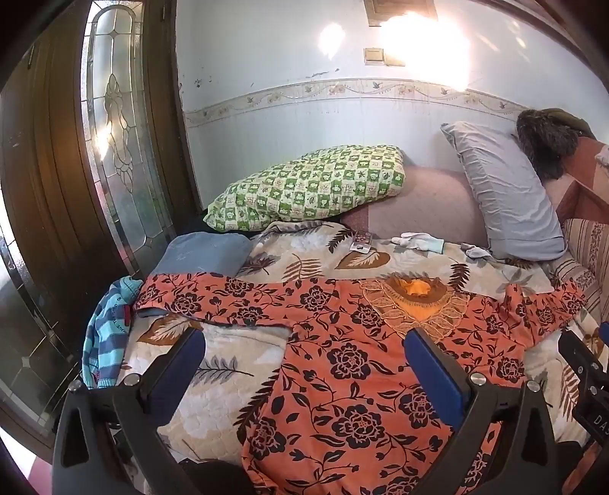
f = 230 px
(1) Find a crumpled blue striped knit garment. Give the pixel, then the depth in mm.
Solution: (109, 335), 370 millimeters
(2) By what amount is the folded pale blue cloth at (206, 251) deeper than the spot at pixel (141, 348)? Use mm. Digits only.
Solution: 220
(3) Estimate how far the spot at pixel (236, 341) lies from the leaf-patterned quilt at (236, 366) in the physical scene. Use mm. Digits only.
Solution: 57
